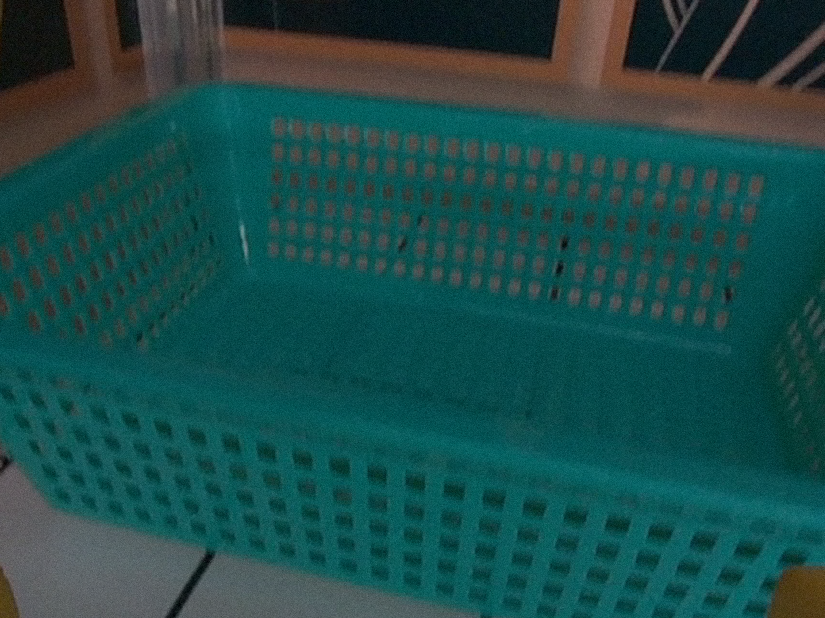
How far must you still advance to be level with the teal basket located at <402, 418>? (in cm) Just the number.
8.0
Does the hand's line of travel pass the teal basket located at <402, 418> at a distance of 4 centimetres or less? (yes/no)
yes
